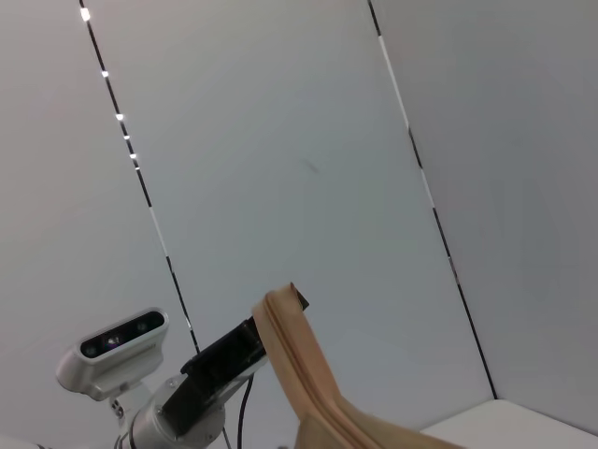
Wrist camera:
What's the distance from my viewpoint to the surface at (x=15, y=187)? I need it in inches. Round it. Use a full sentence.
The estimated depth of the surface at (x=15, y=187) from the camera is 29 inches.
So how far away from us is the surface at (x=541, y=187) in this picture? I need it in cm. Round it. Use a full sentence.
Relative to the camera, the surface at (x=541, y=187) sits at a depth of 64 centimeters.
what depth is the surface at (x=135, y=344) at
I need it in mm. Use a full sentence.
Looking through the camera, the surface at (x=135, y=344) is about 441 millimeters away.
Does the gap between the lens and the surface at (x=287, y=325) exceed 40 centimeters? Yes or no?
no
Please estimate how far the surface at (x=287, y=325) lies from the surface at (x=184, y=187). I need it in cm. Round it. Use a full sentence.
The straight-line distance between the surface at (x=287, y=325) and the surface at (x=184, y=187) is 52 centimeters.
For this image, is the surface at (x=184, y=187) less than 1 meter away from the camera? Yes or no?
yes
